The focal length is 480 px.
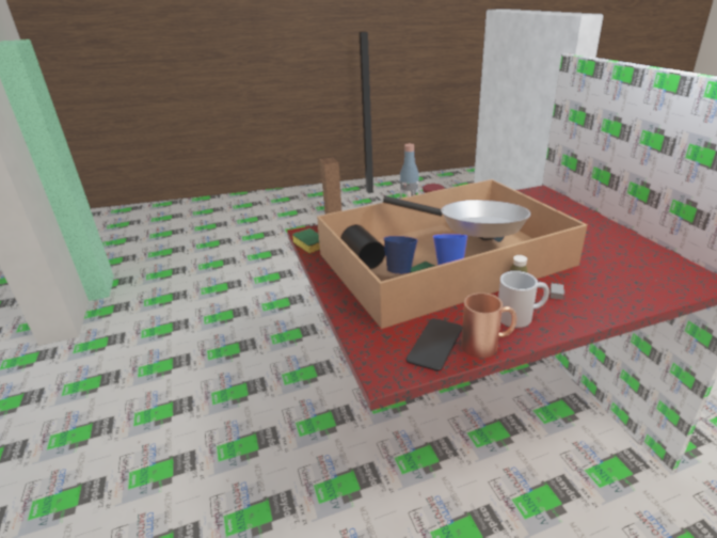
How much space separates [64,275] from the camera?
228.3 centimetres

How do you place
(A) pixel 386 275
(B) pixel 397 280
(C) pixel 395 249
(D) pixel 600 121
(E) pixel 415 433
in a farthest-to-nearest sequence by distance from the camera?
(E) pixel 415 433
(D) pixel 600 121
(A) pixel 386 275
(C) pixel 395 249
(B) pixel 397 280

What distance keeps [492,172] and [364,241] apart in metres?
1.727

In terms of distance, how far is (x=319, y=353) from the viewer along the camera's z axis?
2.102 metres

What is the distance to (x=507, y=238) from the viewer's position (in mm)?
1432

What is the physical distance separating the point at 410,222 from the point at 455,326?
1.634 feet

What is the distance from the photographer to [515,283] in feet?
3.589

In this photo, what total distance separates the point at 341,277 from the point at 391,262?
148 millimetres

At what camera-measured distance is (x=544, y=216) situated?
1.354 meters

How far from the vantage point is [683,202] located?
1262mm

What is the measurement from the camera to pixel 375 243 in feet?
4.223

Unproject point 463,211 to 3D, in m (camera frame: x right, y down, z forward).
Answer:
(0.310, -0.167, 1.402)

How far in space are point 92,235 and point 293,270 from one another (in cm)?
101.4

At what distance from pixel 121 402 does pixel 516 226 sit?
161.7 cm

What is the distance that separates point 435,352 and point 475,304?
131 millimetres

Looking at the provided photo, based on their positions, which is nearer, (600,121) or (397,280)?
(397,280)

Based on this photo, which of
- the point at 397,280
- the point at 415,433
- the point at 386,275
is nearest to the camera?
the point at 397,280

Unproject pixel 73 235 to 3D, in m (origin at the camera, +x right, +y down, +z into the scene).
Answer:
(-1.355, -0.160, 2.393)

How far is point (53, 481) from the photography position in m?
1.628

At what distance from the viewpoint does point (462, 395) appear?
1.839 metres

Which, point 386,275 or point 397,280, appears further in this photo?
point 386,275

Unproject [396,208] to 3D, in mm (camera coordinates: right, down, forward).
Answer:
(115, -180, 1439)

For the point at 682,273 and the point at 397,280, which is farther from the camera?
the point at 682,273
